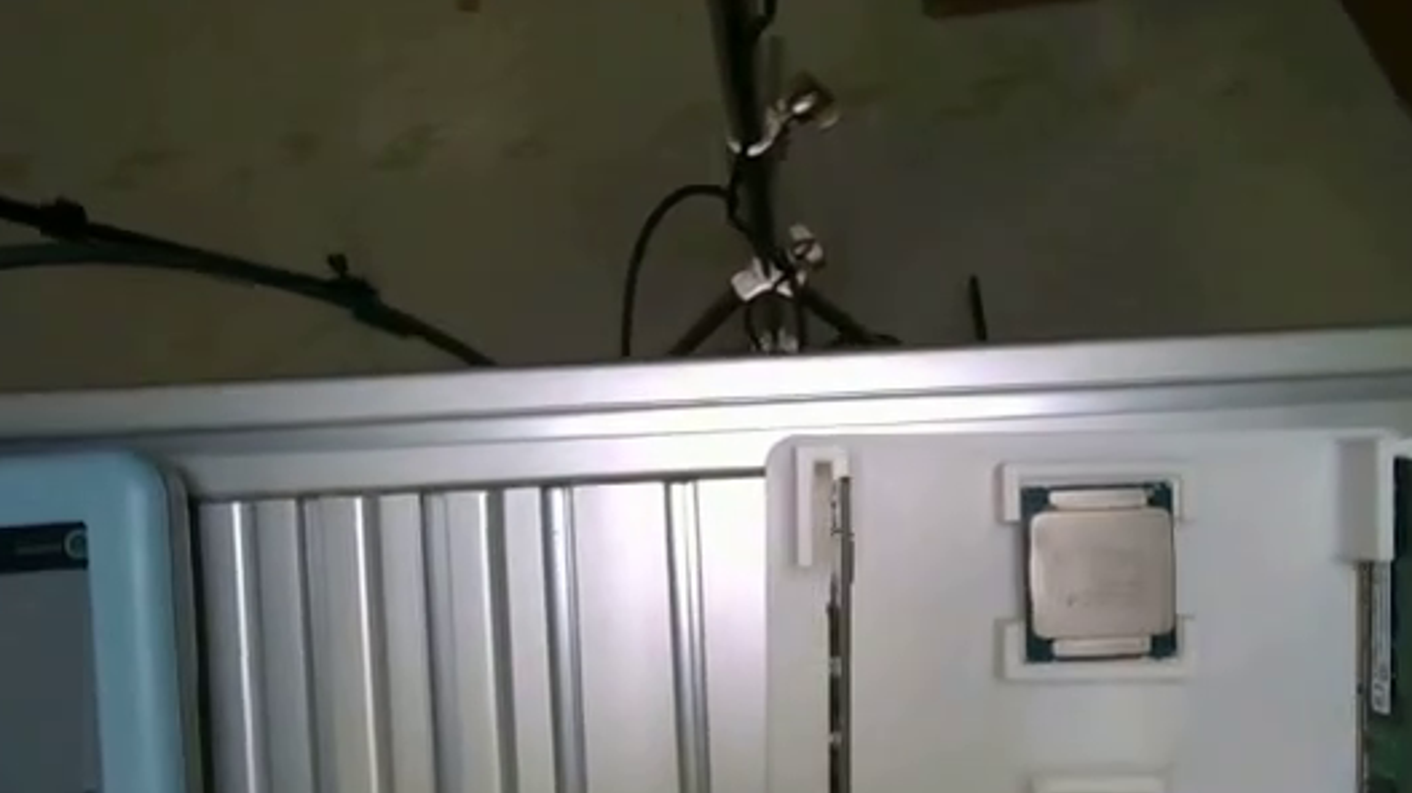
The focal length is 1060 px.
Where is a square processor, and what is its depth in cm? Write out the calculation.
Location: (1099, 542)
Endpoints: (1096, 488), (1103, 657)
Size in pixels = √((1103 - 1096)² + (657 - 488)²) = 169 px
Physical size ≈ 5.0 cm
Depth = focal length × physical size / size in pixels = 1060 × 5.0 / 169 = 31.4 cm
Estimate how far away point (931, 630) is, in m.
0.324
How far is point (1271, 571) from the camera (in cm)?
32.2
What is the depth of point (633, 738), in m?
0.334
